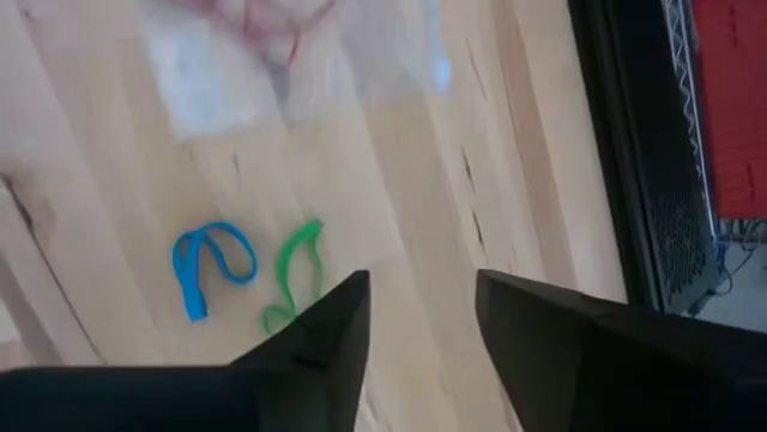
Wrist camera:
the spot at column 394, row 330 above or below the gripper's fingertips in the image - below
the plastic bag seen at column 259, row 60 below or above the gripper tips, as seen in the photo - above
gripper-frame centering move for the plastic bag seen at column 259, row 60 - left: 7.4 cm and up: 6.2 cm
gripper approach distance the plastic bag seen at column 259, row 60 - 11.3 cm
